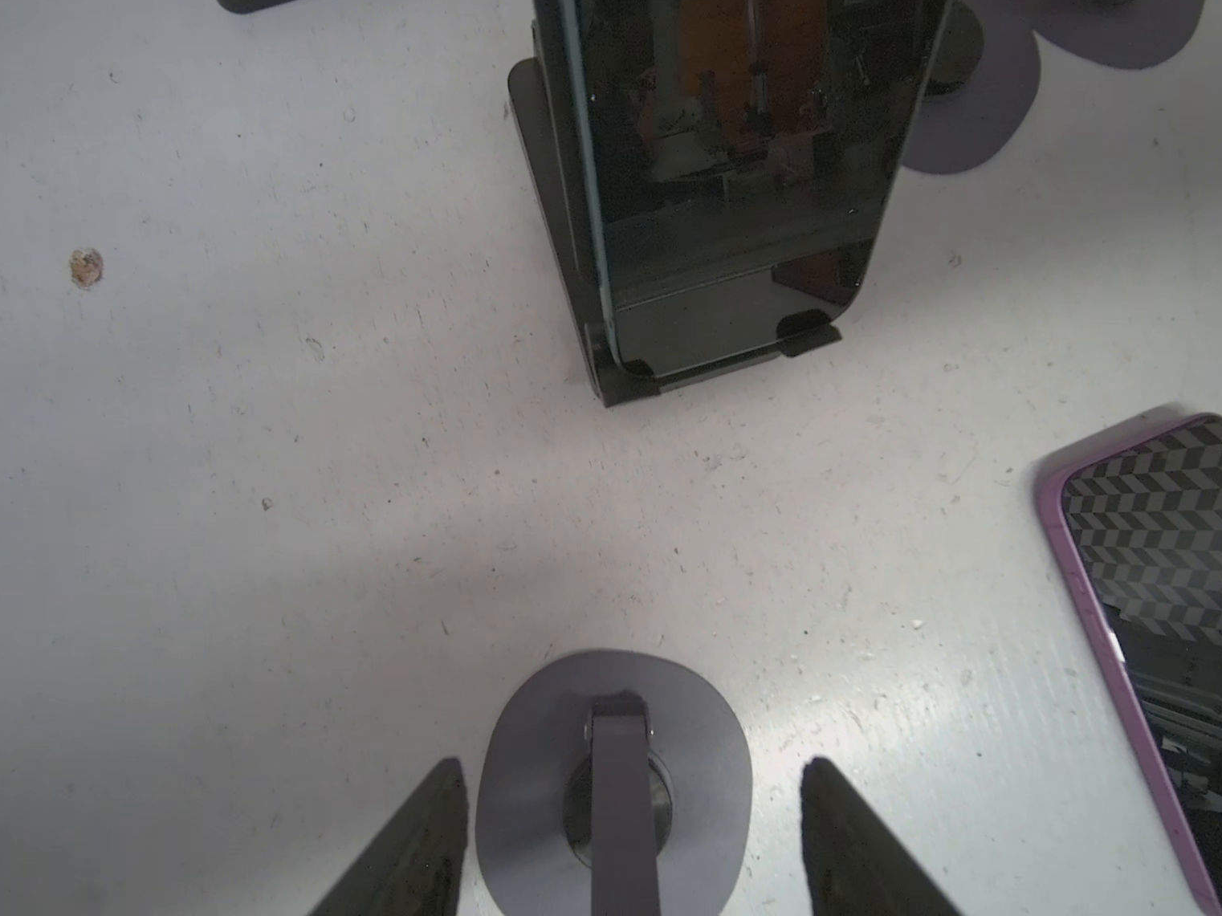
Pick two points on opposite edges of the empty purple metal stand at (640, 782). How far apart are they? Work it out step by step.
Physical size ≈ 8.3 cm
Opposite edges: (480, 782), (751, 782)
Size in pixels = 751 − 480 = 271 px
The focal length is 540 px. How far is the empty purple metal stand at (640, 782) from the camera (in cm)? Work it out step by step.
Distance from the camera = focal length × physical size ÷ size in pixels = 540 × 8.3 ÷ 271 = 16.5 cm
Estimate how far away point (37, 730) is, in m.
0.158
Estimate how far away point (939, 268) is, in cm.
19.5
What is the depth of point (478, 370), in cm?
17.9
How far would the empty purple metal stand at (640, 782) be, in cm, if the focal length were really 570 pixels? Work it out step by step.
Distance from the camera = focal length × physical size ÷ size in pixels = 570 × 8.3 ÷ 271 = 17.5 cm
